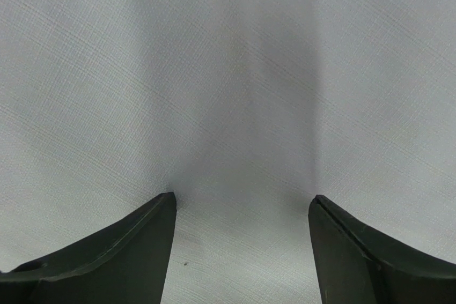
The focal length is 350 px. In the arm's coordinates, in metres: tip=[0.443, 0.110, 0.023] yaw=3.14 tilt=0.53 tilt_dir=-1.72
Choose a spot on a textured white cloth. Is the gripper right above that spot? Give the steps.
Textured white cloth: at (249, 90)
Spot straight below the gripper: (239, 199)
Gap right in the picture ≈ 0.004 m
Gap up in the picture ≈ 0.047 m
Picture right, in the arm's axes = (cos(yaw), sin(yaw)) = (cos(3.14), sin(3.14)) = (-1.000, 0.002)
Picture up, in the arm's axes = (-sin(yaw), cos(yaw)) = (-0.002, -1.000)
Move = gap right × picture right + gap up × picture up = 0.004 × (-1.000, 0.002) + 0.047 × (-0.002, -1.000) = (-0.004, -0.047) m
Target = tip + move = (0.443, 0.110) + (-0.004, -0.047) = (0.439, 0.063) m
Distance to move = √((-0.004)² + (-0.047)²) = 0.047 m
Lined up (within 0.02 m)? 0.047 ≥ 0.02, so no
